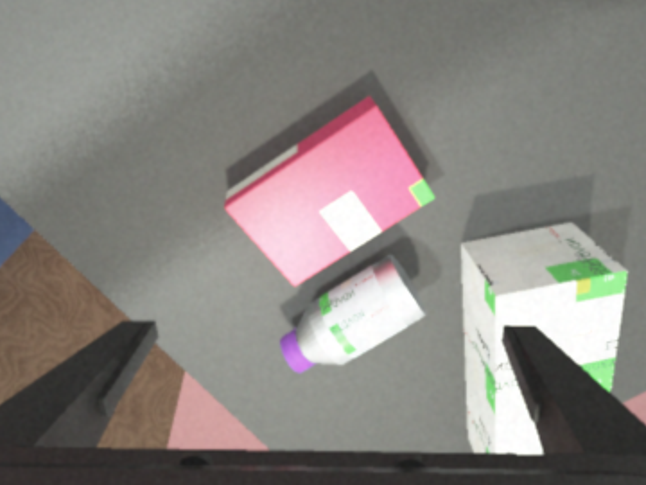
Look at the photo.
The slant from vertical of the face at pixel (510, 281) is 0°.
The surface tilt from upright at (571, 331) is 90°.
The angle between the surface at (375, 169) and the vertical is 90°.
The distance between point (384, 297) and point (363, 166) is 9 centimeters.
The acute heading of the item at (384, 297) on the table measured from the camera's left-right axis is 34°.
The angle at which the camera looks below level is 60°.
